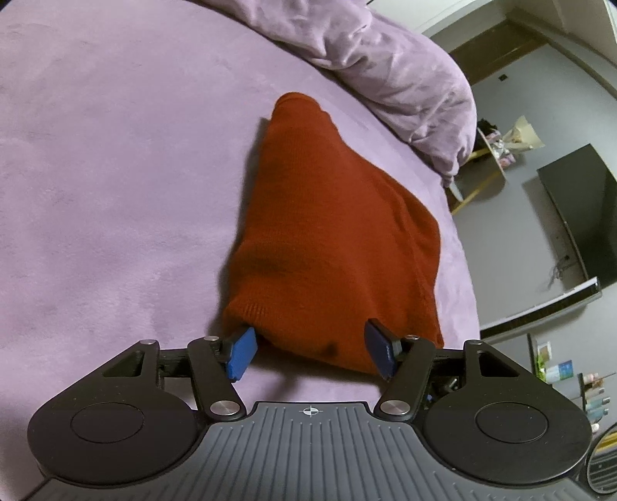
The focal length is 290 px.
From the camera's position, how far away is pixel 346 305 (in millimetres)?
178

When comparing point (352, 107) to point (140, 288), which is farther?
point (352, 107)

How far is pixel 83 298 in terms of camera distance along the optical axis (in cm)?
11.6

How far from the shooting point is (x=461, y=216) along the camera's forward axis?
2.065m

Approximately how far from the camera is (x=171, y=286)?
156 mm

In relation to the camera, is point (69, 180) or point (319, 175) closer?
point (69, 180)

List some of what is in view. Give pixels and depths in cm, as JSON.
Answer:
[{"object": "purple bed sheet", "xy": [116, 174], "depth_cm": 15.7}, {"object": "rust-red knitted garment", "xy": [328, 231], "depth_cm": 19.6}, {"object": "rumpled purple duvet", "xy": [386, 66], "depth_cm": 46.4}]

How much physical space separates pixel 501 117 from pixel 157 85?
2868 mm

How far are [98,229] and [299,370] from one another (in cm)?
16.2

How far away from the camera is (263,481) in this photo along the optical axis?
4.0cm

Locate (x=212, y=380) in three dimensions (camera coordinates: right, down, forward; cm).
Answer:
(-2.7, 3.5, 7.2)

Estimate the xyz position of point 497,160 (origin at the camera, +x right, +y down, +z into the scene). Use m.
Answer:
(1.314, -0.657, 1.617)

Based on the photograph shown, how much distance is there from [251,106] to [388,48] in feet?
1.225

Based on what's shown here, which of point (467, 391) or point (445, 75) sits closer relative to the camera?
point (467, 391)

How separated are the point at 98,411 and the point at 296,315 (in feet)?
0.405

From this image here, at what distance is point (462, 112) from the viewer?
0.572 metres

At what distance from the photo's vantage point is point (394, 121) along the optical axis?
1.853ft

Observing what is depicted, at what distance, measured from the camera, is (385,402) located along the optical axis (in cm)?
6.4
